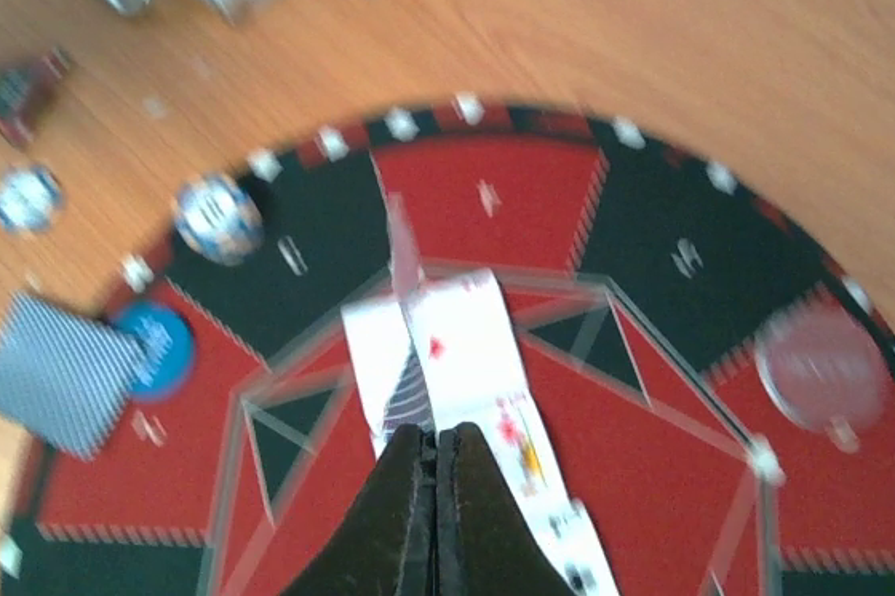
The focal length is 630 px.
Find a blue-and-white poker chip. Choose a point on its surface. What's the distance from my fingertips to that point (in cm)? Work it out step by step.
Where the fingertips would meet: at (442, 448), depth: about 9.6 cm
Blue-and-white poker chip: at (26, 202), depth: about 36.5 cm
Forward = object depth - fingertip depth = 36.5 - 9.6 = 26.9 cm
Right of the fingertips: about -24.1 cm
Down from the fingertips: about -5.2 cm
Distance = sqrt(forward^2 + right^2 + down^2) = sqrt(26.9^2 + (-24.1)^2 + (-5.2)^2) = 36.5 cm
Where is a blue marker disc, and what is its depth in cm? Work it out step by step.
Position in the image: (162, 329)
Opposite edges: (146, 302), (168, 395)
Apparent size = sqrt((168 - 146)^2 + (395 - 302)^2) = 96 px
Real size: about 5.3 cm
Distance = focal length * real size / apparent size = 630 * 5.3 / 96 = 34.8 cm
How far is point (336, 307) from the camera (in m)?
0.34
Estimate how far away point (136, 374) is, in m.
0.33
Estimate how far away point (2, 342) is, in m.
0.34
